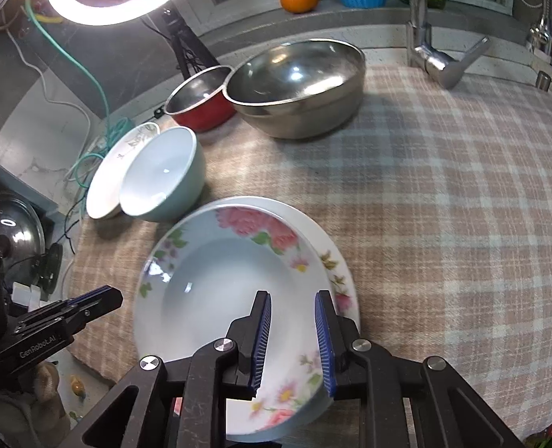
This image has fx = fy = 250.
true distance the point at (141, 258) to the point at (423, 276): 29.9cm
Euclidean distance the point at (236, 57) to the point at (230, 48): 2.5cm
the point at (236, 57) distance to camera: 40.9cm
the point at (337, 133) z distance from camera: 24.2cm
measured depth of the point at (483, 363): 11.5cm
spatial distance the point at (298, 216) to the point at (337, 133): 11.6cm
